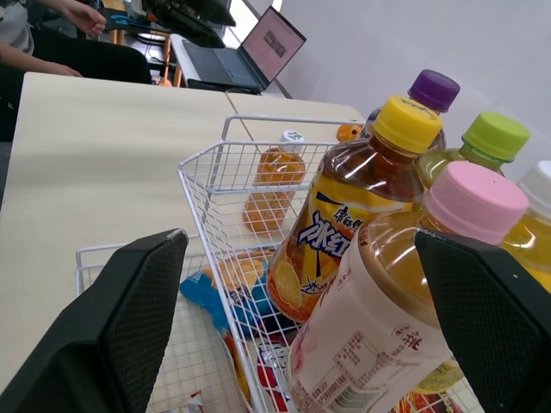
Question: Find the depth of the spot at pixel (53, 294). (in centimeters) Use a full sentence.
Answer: The depth of the spot at pixel (53, 294) is 34.3 centimeters.

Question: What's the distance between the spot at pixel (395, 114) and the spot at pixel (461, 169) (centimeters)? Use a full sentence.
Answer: The distance from the spot at pixel (395, 114) to the spot at pixel (461, 169) is 4.9 centimeters.

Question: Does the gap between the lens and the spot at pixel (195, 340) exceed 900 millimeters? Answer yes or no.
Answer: no

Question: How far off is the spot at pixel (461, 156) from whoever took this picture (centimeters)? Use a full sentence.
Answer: Measured from the camera, the spot at pixel (461, 156) is 20.1 centimeters away.

